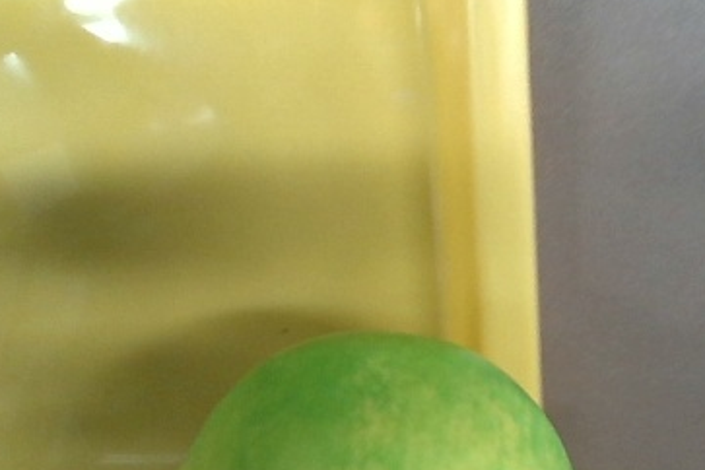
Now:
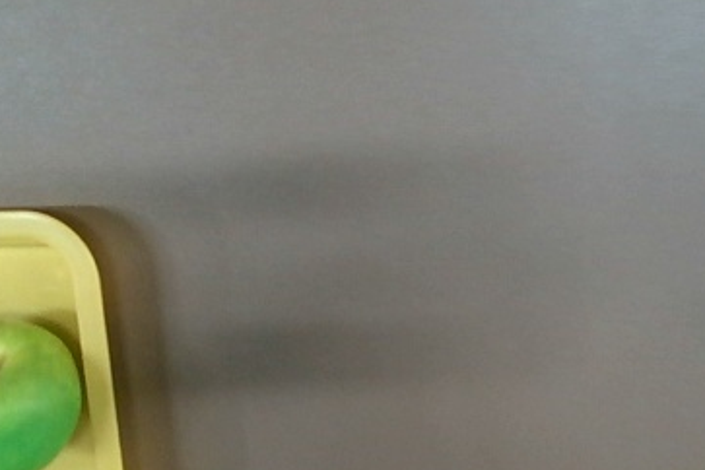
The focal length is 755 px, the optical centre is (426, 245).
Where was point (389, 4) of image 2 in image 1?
out of view
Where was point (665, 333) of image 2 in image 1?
out of view
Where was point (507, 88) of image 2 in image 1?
out of view
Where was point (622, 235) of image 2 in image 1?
out of view
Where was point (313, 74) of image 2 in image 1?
out of view
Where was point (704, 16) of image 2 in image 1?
out of view
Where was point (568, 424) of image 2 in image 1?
out of view
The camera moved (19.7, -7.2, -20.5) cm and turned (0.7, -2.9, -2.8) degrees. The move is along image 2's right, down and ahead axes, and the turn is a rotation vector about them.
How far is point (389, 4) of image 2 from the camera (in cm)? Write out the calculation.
In image 1: out of view, so can't triangulate
Estimated depth ≈ 36.2 cm
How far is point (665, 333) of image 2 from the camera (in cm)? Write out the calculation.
In image 1: out of view, so can't triangulate
Estimated depth ≈ 38.5 cm
